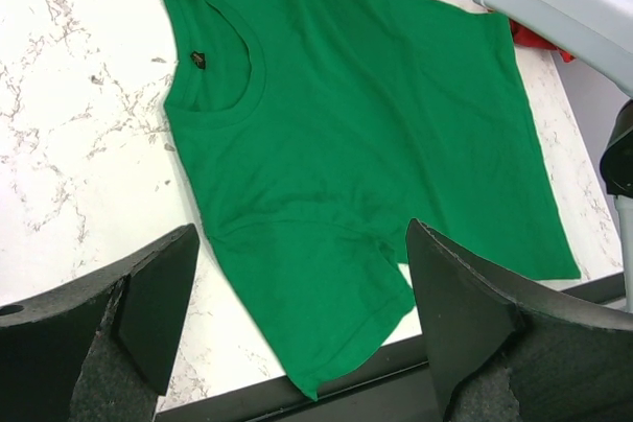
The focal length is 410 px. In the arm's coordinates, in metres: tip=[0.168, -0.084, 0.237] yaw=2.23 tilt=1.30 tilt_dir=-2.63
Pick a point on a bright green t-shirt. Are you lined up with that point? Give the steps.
Bright green t-shirt: at (344, 107)
Spot straight below the gripper: (173, 296)
Offset right in the image: about 0.172 m
Offset up in the image: about 0.227 m
Image right, in the arm's axes = (cos(yaw), sin(yaw)) = (cos(2.23), sin(2.23)) = (-0.612, 0.790)
Image up, in the arm's axes = (-sin(yaw), cos(yaw)) = (-0.790, -0.612)
Move = offset right * image right + offset up * image up = 0.172 * (-0.612, 0.790) + 0.227 * (-0.790, -0.612) = (-0.285, -0.003) m
New position = tip + move = (0.168, -0.084) + (-0.285, -0.003) = (-0.117, -0.087) m
Length of the move = sqrt((-0.285)^2 + (-0.003)^2) = 0.285 m
Lined up (within 0.02 m)? 0.285 >= 0.02, so no
